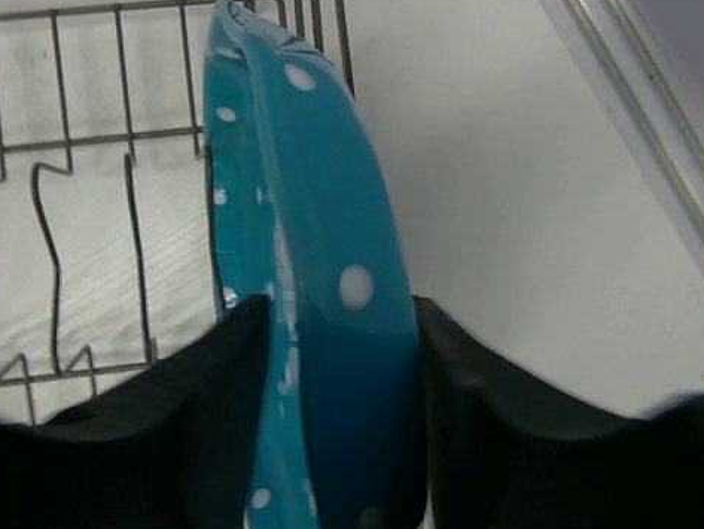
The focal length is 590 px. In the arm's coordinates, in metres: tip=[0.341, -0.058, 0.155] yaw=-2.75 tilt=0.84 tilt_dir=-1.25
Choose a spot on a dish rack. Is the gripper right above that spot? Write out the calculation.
Dish rack: at (3, 93)
Going straight down, the gripper lands at: (337, 307)
Error right in the image ≈ -0.158 m
Error up in the image ≈ 0.087 m
Image right, in the arm's axes = (cos(yaw), sin(yaw)) = (cos(-2.75), sin(-2.75)) = (-0.924, -0.382)
Image up, in the arm's axes = (-sin(yaw), cos(yaw)) = (0.382, -0.924)
Move = error right × image right + error up × image up = -0.158 × (-0.924, -0.382) + 0.087 × (0.382, -0.924) = (0.179, -0.020) m
Goal = tip + move = (0.341, -0.058) + (0.179, -0.020) = (0.520, -0.078) m
Length of the move = √(0.179² + (-0.020)²) = 0.180 m
Lined up (within 0.02 m)? 0.180 ≥ 0.02, so no
